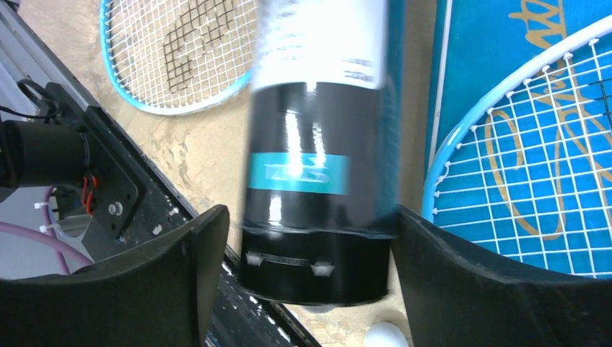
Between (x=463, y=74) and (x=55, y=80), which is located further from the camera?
(x=55, y=80)

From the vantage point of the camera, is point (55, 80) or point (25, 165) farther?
point (55, 80)

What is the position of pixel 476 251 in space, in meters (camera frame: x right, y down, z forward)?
(0.047, 0.021, 0.089)

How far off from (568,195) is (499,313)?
0.121 m

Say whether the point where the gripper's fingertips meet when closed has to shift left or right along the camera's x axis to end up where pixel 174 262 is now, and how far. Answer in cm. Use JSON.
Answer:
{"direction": "left", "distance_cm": 3.8}

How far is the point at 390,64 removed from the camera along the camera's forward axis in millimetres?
117

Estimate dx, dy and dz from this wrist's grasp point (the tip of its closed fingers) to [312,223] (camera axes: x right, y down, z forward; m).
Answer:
(0.002, 0.000, -0.043)

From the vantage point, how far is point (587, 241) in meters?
0.143

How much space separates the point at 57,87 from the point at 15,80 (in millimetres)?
116

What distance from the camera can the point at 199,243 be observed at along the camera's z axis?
107 millimetres

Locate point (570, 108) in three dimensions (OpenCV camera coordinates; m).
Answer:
(0.121, -0.033, 0.145)

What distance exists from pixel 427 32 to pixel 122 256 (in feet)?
0.627

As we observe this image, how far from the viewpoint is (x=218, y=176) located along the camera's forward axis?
26.5 centimetres

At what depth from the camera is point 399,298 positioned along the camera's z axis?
0.202 meters

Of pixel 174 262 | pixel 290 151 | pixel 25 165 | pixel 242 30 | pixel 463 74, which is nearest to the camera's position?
pixel 174 262

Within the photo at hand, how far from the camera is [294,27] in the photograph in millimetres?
114

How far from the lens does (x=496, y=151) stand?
0.519 ft

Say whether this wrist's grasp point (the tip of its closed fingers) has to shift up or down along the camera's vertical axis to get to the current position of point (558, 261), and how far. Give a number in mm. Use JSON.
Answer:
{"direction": "down", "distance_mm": 24}

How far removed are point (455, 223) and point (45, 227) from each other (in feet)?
1.459

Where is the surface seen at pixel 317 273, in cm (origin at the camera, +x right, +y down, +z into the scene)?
(0.2, 3.2, 10.7)

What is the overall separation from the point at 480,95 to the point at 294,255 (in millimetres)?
130

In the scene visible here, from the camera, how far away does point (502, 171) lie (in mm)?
157

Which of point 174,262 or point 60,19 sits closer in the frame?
point 174,262

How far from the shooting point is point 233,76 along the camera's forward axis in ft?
0.827

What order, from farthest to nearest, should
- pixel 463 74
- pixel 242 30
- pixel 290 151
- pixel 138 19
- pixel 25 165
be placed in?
pixel 138 19 > pixel 25 165 > pixel 242 30 > pixel 463 74 > pixel 290 151

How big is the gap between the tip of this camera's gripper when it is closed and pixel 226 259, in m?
0.144

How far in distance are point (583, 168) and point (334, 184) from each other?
0.124m
